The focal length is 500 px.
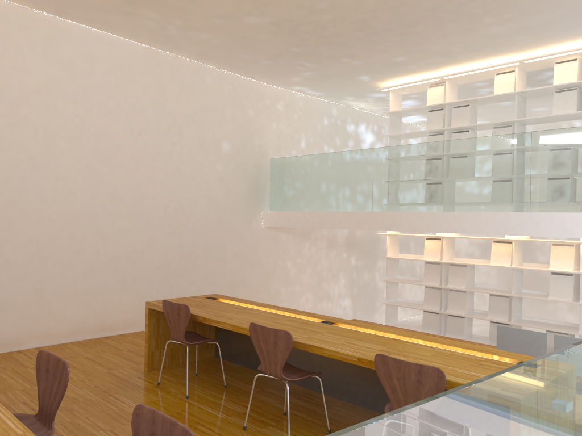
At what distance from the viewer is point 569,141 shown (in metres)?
4.54

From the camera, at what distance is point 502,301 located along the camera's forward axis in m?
6.10

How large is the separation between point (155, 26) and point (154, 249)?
2.52 m

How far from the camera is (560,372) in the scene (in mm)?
2315

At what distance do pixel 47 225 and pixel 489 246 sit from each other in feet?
27.5

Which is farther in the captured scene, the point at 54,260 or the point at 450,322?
the point at 450,322

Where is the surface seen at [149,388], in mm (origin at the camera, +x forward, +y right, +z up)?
(3958, -1109, -1341)

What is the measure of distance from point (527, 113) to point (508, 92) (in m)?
3.29

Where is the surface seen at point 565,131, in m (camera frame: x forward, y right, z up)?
(4.55, 2.48, 0.78)

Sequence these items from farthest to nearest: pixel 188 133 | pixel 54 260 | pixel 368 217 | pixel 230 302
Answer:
pixel 188 133 > pixel 368 217 > pixel 54 260 > pixel 230 302

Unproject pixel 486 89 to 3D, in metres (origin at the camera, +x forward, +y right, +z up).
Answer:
(7.38, 2.87, 1.88)

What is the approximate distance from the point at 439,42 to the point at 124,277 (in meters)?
4.38

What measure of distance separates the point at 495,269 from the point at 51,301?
8.34 m

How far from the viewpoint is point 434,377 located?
7.51 feet

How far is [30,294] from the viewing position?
16.6 ft

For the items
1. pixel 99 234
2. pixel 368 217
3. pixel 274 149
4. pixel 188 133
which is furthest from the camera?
pixel 274 149

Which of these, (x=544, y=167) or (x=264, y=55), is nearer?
(x=544, y=167)

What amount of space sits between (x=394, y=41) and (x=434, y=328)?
3.71 meters

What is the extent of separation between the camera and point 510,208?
16.1 feet

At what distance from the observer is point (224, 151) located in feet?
22.2

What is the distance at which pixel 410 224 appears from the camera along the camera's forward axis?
5.55m

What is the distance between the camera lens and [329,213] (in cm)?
638

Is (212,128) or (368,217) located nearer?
(368,217)
